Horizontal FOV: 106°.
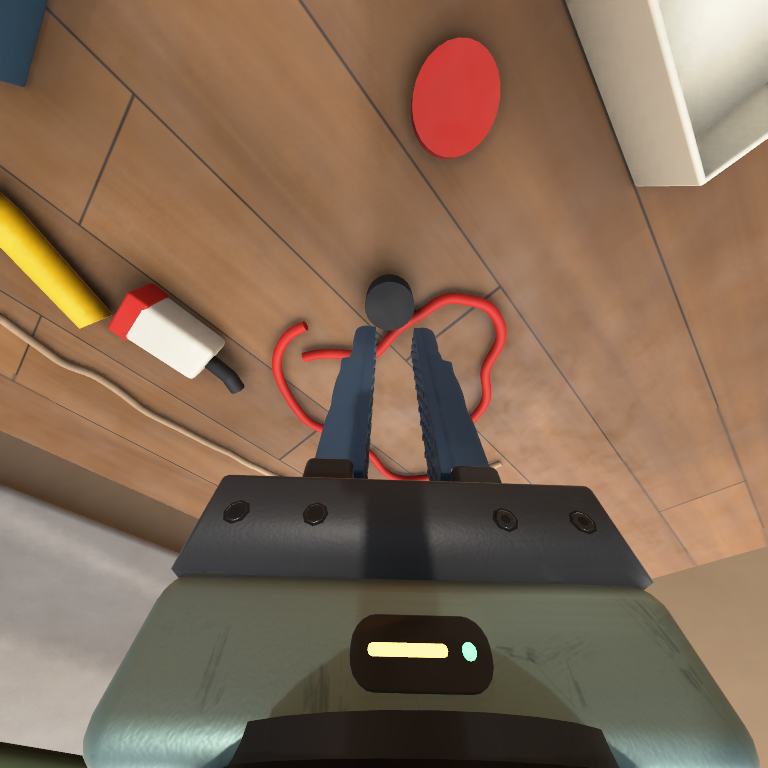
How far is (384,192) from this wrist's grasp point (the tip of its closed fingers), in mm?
94

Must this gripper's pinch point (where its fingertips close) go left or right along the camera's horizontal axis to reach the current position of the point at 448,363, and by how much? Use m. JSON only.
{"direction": "right", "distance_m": 0.023}

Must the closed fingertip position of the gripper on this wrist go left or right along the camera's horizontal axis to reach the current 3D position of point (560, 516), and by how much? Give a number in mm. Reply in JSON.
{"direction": "right", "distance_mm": 29}

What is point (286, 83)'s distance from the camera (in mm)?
152

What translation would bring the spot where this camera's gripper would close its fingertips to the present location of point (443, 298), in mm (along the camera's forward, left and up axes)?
(41, -37, 36)

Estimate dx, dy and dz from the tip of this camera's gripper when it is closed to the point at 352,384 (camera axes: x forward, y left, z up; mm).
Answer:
(-55, 18, -25)

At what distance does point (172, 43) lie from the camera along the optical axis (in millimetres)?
144

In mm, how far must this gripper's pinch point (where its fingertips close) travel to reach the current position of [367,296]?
47

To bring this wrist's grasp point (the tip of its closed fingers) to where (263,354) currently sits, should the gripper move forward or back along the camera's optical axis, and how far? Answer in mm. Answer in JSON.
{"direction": "forward", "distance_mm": 75}

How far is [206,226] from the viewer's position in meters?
0.189

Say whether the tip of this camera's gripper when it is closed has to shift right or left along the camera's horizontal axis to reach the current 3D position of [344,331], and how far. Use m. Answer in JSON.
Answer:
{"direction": "left", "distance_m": 0.037}

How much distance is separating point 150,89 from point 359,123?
0.111 metres

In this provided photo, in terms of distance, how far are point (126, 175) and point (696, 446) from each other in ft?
1.726

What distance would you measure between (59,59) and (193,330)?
0.144 meters

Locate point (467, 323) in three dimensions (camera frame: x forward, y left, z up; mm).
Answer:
(225, -65, 47)

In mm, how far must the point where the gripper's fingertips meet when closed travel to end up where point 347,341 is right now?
77

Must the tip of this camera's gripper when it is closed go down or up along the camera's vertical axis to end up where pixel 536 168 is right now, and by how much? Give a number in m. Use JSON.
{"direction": "up", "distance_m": 0.102}

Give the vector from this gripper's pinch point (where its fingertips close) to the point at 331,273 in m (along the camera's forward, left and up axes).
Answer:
(0.039, 0.043, 0.053)

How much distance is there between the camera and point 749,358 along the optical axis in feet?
0.789

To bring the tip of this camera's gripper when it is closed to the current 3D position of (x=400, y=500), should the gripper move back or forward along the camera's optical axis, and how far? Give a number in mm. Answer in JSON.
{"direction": "back", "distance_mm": 107}
